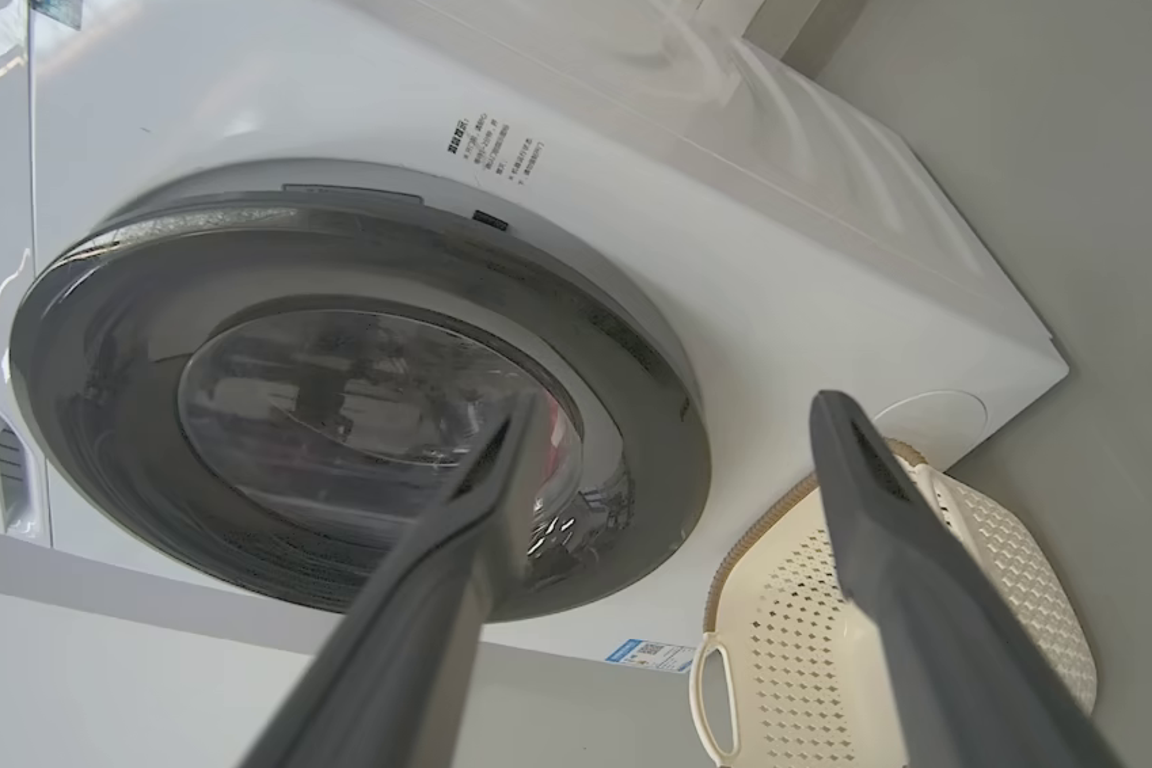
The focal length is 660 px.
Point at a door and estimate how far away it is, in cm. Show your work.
Location: (103, 357)
Opposite edges: (14, 381), (701, 419)
Span in pixels = √((701 - 14)² + (419 - 381)²) = 688 px
Actual span ≈ 44.8 cm
Depth = focal length · actual span / span in pixels = 660 · 44.8 / 688 = 43.0 cm
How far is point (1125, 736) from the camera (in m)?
0.410
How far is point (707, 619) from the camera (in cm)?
61.5
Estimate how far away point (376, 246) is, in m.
0.352
